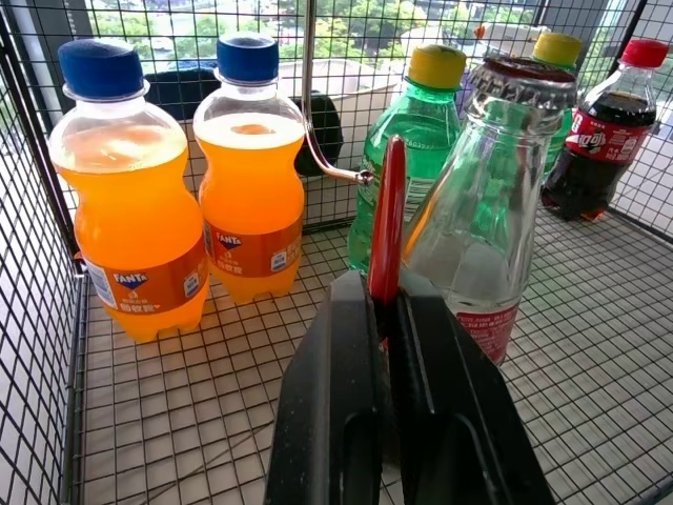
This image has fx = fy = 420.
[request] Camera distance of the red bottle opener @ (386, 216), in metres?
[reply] Roughly 0.079 metres.
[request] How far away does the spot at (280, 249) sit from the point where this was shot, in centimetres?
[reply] Somewhere near 26.8 centimetres.
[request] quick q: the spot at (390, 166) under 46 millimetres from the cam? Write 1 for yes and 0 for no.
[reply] 0
